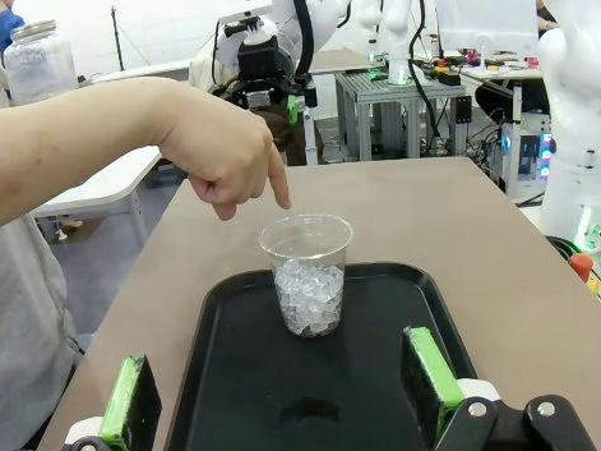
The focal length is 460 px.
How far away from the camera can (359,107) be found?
7.378 ft

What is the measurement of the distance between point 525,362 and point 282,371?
0.24 m

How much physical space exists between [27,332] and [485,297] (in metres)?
0.51

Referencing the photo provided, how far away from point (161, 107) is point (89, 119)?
5.4 cm

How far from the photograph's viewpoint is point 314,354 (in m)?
0.45

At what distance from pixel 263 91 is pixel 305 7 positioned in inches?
6.33

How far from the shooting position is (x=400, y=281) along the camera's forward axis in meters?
0.54

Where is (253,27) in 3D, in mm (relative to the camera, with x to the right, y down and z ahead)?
(-61, -269, 588)

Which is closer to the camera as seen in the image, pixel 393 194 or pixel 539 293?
pixel 539 293

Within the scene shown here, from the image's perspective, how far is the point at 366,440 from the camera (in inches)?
13.74

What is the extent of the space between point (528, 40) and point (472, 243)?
1850mm

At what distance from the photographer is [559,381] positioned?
373mm

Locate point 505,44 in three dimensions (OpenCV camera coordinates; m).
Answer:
(1.045, -0.894, 2.044)

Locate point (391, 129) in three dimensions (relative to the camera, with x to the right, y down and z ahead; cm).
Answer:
(56.8, -58.9, 279.7)

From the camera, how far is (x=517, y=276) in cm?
53.1

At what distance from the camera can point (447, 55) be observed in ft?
8.16

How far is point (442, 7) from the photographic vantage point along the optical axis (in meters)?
2.17

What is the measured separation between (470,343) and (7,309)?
477mm

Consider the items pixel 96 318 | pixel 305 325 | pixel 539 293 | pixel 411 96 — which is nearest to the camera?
pixel 305 325

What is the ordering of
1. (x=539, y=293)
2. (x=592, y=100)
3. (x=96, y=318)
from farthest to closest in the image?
(x=96, y=318)
(x=592, y=100)
(x=539, y=293)

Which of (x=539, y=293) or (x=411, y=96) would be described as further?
(x=411, y=96)

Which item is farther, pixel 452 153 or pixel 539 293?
pixel 452 153

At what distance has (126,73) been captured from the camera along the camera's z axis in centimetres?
318.6
